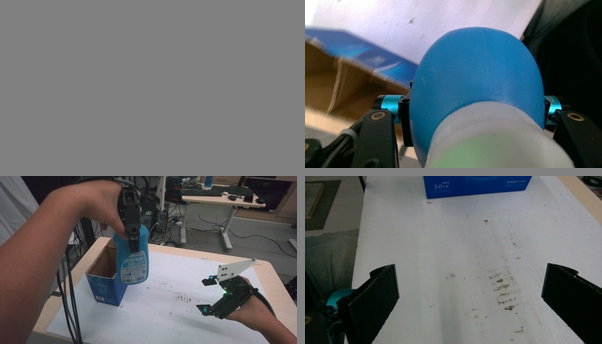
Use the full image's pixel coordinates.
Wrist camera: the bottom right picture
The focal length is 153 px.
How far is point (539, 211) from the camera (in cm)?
34.3
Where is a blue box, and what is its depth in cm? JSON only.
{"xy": [476, 184], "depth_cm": 34.0}
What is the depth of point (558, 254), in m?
0.286
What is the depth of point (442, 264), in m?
0.267
